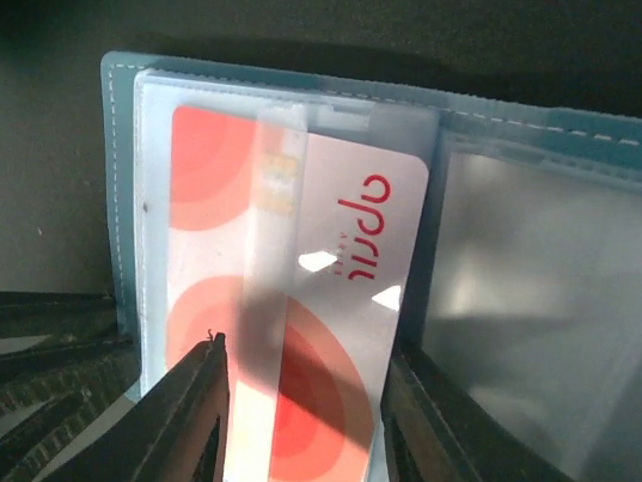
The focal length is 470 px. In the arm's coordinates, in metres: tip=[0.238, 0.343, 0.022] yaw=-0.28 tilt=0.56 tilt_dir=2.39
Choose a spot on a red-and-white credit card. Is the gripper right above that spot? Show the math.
Red-and-white credit card: at (315, 270)
Going straight down, the gripper lands at: (304, 364)
Gap right in the picture ≈ 0.004 m
Gap up in the picture ≈ 0.022 m
Picture right, in the arm's axes = (cos(yaw), sin(yaw)) = (cos(-0.28), sin(-0.28)) = (0.961, -0.276)
Picture up, in the arm's axes = (-sin(yaw), cos(yaw)) = (0.276, 0.961)
Move = gap right × picture right + gap up × picture up = 0.004 × (0.961, -0.276) + 0.022 × (0.276, 0.961) = (0.010, 0.020) m
Target = tip + move = (0.238, 0.343) + (0.010, 0.020) = (0.248, 0.363) m
Length of the move = √(0.010² + 0.020²) = 0.022 m
Lined up (within 0.02 m)? 0.022 ≥ 0.02, so no
